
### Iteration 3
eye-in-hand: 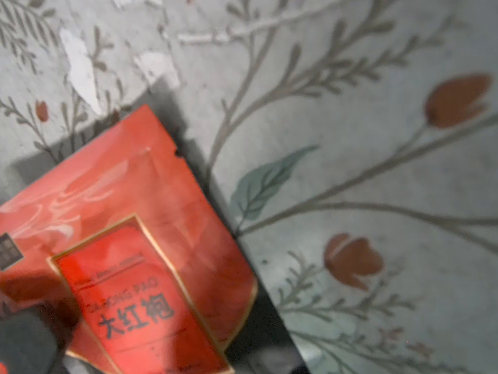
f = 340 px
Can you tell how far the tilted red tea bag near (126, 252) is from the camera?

about 8.4 cm

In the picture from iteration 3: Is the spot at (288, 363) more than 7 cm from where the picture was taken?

yes


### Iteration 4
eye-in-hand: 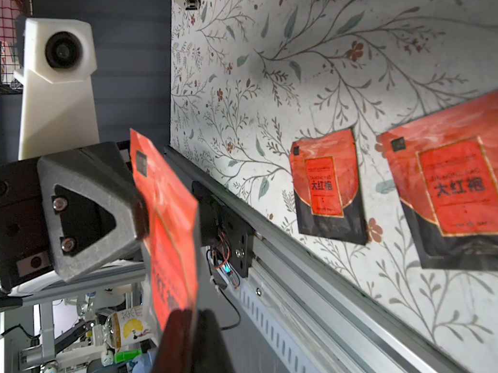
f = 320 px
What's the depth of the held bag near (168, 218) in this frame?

about 11.7 cm

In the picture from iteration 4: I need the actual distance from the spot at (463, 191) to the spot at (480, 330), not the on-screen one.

about 7.7 cm

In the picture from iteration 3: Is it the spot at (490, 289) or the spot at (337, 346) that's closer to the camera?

the spot at (490, 289)

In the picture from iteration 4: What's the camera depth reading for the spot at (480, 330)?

about 22.7 cm

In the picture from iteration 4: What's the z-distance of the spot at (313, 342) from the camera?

about 35.9 cm

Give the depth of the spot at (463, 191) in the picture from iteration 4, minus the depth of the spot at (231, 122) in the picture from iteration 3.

14.5 cm

